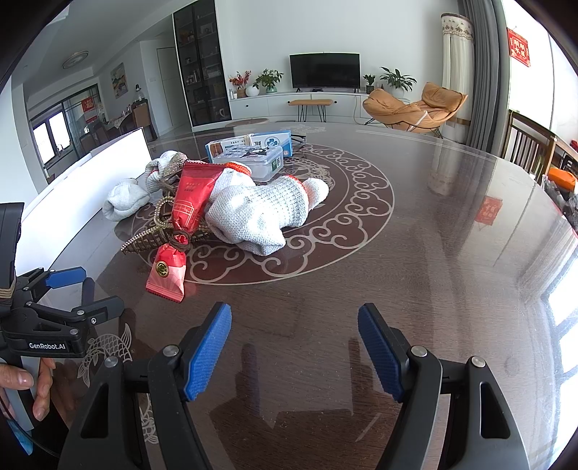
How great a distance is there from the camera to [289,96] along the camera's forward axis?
2.335 meters

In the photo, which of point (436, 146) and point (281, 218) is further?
point (436, 146)

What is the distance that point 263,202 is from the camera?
0.570 ft

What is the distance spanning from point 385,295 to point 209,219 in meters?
0.148

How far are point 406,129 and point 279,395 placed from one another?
1.820m

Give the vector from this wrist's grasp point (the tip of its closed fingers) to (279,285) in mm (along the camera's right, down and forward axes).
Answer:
(-12, -9, 37)

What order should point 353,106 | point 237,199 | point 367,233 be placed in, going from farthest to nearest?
point 353,106 → point 367,233 → point 237,199

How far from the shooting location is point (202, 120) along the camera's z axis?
116.15 inches

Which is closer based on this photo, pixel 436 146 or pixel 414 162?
pixel 414 162

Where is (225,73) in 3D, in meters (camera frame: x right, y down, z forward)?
(-0.965, -2.504, 2.337)

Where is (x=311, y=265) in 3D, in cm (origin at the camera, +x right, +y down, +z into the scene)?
(1.4, 1.3, 17.8)

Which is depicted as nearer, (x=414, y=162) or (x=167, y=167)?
(x=167, y=167)

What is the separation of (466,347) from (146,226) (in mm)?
355

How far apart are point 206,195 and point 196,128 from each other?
3.764 meters

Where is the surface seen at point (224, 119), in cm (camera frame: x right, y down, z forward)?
(-105.4, -196.3, 285.5)

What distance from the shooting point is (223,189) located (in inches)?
6.96

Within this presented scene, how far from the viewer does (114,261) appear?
20.2cm

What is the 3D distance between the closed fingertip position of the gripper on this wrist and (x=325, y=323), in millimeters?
26

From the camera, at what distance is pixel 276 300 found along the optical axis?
157 millimetres

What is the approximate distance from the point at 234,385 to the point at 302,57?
3.165 metres

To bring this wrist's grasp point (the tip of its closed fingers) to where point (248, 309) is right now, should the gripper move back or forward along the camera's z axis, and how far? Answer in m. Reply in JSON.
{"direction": "forward", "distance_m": 0.024}

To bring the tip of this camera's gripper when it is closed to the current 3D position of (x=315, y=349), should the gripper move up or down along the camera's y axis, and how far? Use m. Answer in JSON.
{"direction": "down", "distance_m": 0.025}

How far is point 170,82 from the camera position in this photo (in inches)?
118.15

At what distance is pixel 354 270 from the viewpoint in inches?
6.70

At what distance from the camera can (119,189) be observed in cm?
24.8

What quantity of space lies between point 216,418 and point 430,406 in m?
0.114

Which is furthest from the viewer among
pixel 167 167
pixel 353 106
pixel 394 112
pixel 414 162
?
pixel 353 106
